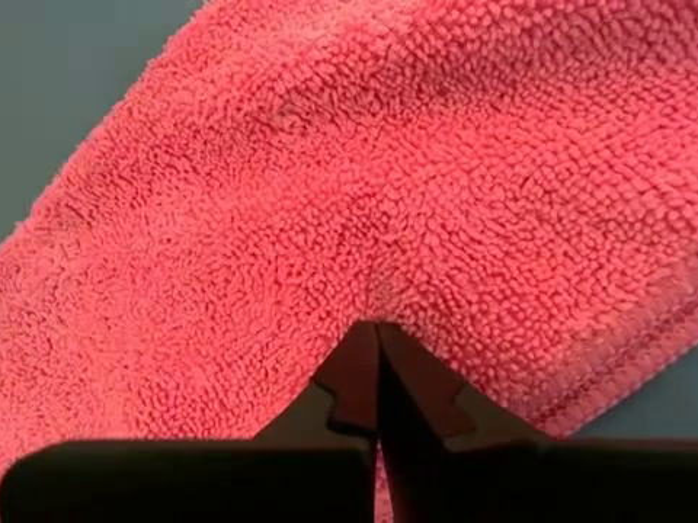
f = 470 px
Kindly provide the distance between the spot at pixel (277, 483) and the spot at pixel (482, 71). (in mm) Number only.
105

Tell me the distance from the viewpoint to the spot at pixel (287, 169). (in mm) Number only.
126

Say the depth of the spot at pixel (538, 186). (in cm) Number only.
10.9

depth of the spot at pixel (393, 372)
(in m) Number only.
0.081

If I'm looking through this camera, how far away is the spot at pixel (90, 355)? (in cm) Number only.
14.3

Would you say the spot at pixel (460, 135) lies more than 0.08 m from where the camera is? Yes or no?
yes

